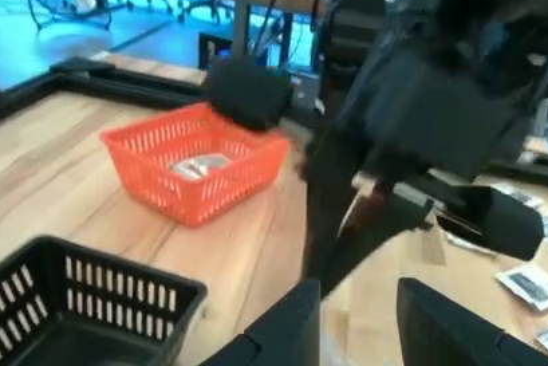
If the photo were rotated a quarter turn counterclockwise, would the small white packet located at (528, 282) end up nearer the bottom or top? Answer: top
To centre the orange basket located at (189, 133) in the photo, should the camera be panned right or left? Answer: left
